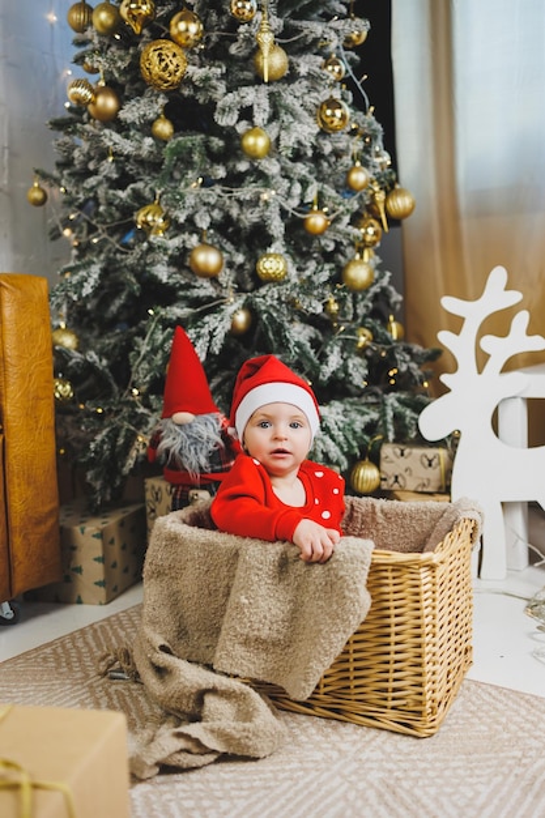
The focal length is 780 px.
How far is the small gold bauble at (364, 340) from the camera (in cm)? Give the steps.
Edges: (363, 327), (363, 350)
True size ≈ 6.1 cm
Size in pixels = 350 - 327 = 23 px
Depth = focal length · true size / size in pixels = 780 · 6.1 / 23 = 206.9 cm
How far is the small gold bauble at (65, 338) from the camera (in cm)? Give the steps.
Edges: (52, 339), (78, 339)
True size ≈ 6.7 cm
Size in pixels = 78 - 52 = 26 px
Depth = focal length · true size / size in pixels = 780 · 6.7 / 26 = 201.0 cm
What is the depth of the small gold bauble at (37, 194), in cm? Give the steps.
Edges: (37, 180), (37, 207)
True size ≈ 7.6 cm
Size in pixels = 207 - 180 = 27 px
Depth = focal length · true size / size in pixels = 780 · 7.6 / 27 = 219.6 cm
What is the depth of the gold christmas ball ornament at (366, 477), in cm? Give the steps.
Edges: (365, 458), (365, 495)
True size ≈ 9.3 cm
Size in pixels = 495 - 458 = 37 px
Depth = focal length · true size / size in pixels = 780 · 9.3 / 37 = 196.1 cm
